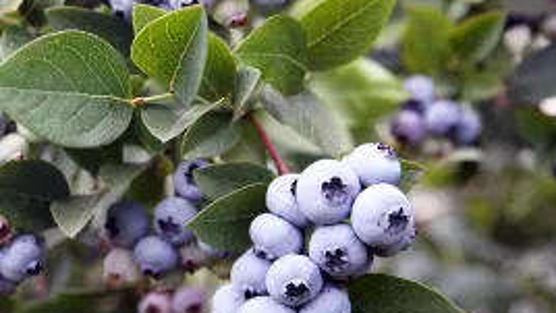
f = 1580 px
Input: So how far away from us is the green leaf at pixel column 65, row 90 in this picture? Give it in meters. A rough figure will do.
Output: 0.41 meters
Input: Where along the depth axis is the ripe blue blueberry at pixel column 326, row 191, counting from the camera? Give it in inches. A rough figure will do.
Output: 15 inches
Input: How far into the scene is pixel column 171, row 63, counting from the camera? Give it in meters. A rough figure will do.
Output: 0.41 meters
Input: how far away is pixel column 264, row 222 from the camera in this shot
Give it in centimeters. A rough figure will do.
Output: 40 centimeters
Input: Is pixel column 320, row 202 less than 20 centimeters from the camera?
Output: no
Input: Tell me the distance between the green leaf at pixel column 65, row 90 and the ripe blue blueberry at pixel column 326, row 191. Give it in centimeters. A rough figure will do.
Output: 7 centimeters
